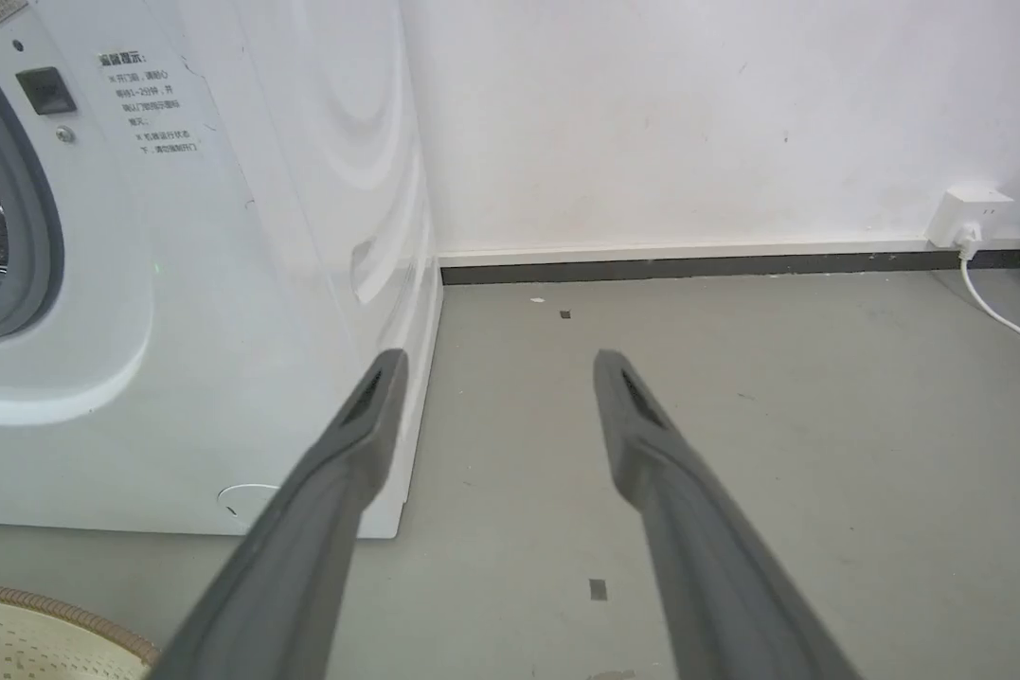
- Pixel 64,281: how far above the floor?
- Its height is 0.36 m.
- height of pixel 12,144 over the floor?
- Its height is 0.46 m.
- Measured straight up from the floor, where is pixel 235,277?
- Its height is 0.38 m.
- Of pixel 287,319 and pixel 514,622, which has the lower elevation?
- Pixel 514,622 is lower.
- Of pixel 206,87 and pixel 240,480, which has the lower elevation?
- Pixel 240,480 is lower.
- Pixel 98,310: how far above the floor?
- It's 0.34 m up.
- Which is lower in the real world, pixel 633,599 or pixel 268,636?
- Pixel 633,599 is lower.
